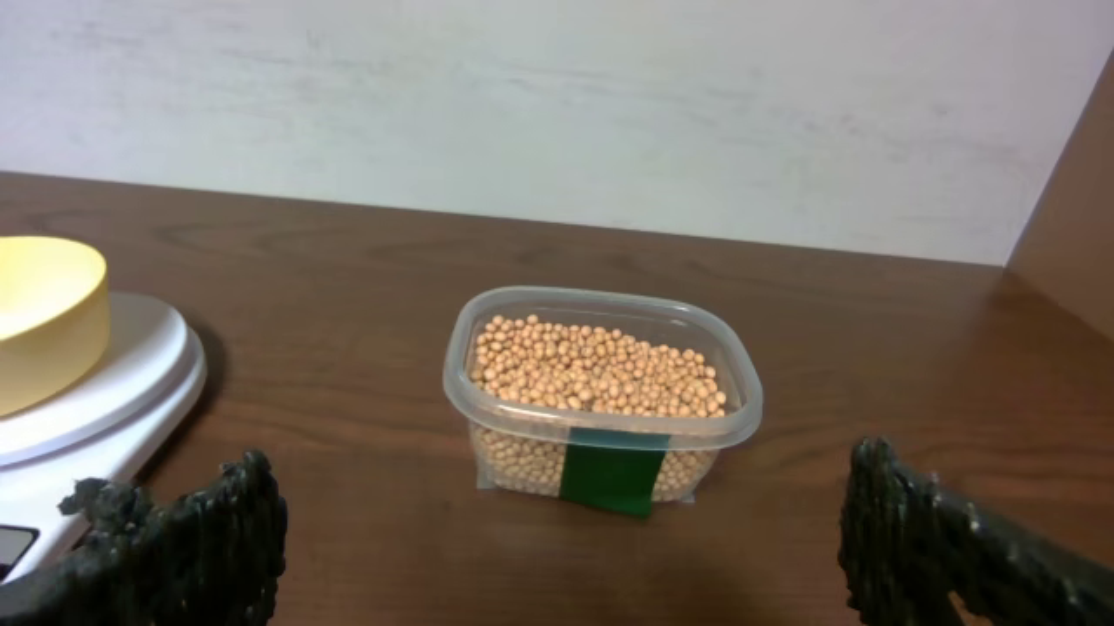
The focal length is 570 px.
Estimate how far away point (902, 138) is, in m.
0.582
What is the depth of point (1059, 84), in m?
0.559
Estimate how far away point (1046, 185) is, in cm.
60.7
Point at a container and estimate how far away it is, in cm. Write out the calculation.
Position in the image: (528, 437)
Edge pixels: (445, 382), (760, 409)
Apparent span = √((760 − 445)² + (409 − 382)²) = 316 px
Real span ≈ 15.1 cm
Distance from the camera = focal length × real span ÷ apparent span = 570 × 15.1 ÷ 316 = 27.2 cm
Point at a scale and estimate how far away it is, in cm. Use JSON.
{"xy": [91, 433], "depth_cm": 26.7}
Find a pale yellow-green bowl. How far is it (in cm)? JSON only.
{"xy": [53, 268], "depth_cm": 30.8}
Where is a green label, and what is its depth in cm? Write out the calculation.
Position in the image: (610, 475)
Edge pixels: (566, 458), (655, 476)
Apparent span = √((655 − 566)² + (476 − 458)²) = 91 px
Real span ≈ 4.5 cm
Distance from the camera = focal length × real span ÷ apparent span = 570 × 4.5 ÷ 91 = 28.2 cm
